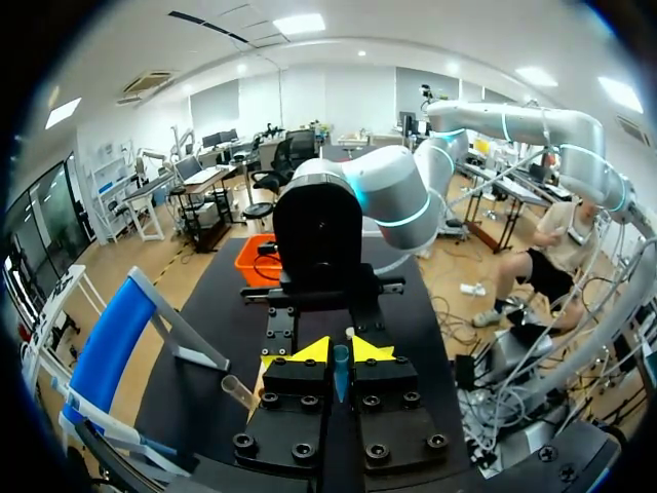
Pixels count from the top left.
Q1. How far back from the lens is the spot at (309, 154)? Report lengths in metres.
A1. approximately 2.97 metres

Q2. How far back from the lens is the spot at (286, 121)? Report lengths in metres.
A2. approximately 4.24 metres

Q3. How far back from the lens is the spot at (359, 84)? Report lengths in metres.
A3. approximately 3.68 metres

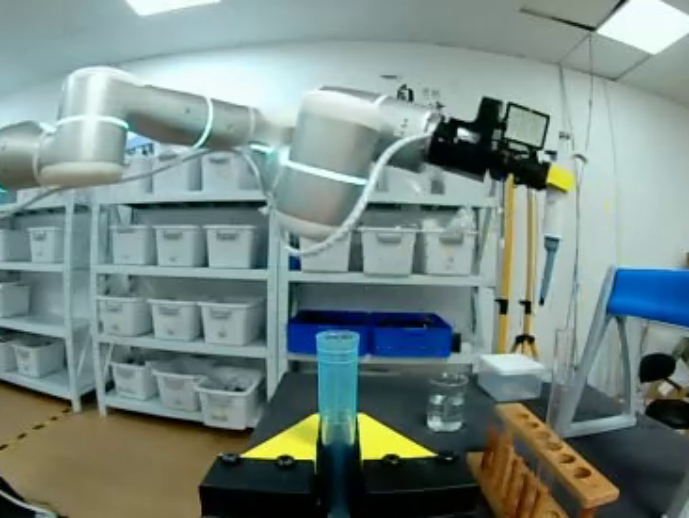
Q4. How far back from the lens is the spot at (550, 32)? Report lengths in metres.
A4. approximately 2.17 metres

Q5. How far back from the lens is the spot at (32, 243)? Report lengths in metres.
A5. approximately 2.06 metres

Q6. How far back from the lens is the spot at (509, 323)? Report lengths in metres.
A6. approximately 2.46 metres

